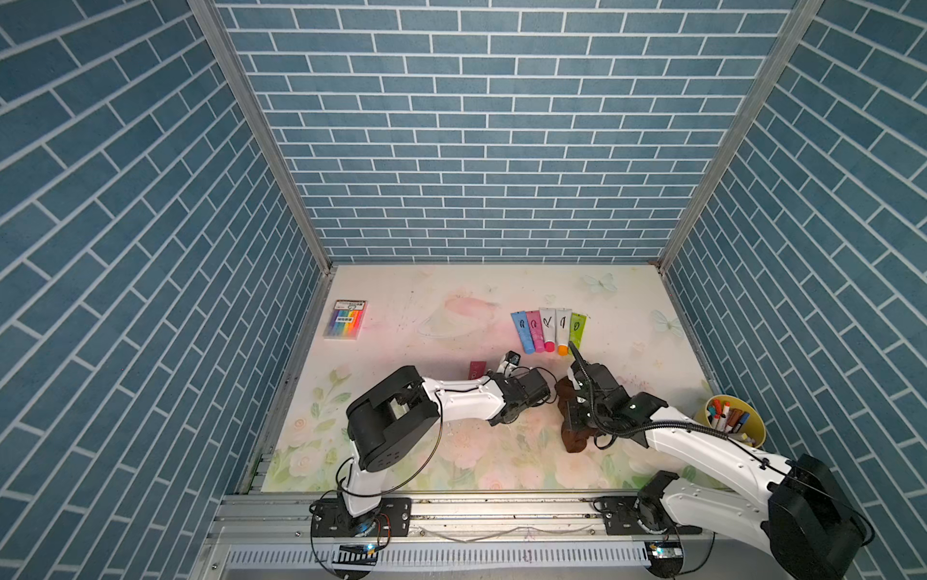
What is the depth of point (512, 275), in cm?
120.9
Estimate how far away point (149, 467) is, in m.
0.602
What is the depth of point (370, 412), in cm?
50.3
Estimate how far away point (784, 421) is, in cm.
78.1
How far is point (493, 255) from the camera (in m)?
1.253
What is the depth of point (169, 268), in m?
0.644
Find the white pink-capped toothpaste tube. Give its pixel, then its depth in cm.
(547, 315), 108.3 cm
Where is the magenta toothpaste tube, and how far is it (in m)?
(534, 316), 1.087 m
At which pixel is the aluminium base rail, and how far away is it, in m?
(448, 537), 0.734 m
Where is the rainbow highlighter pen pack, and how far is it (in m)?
(345, 321), 1.066 m
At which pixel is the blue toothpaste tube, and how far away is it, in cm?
(520, 319), 107.2 cm
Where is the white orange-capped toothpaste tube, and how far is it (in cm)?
(563, 316), 107.4 cm
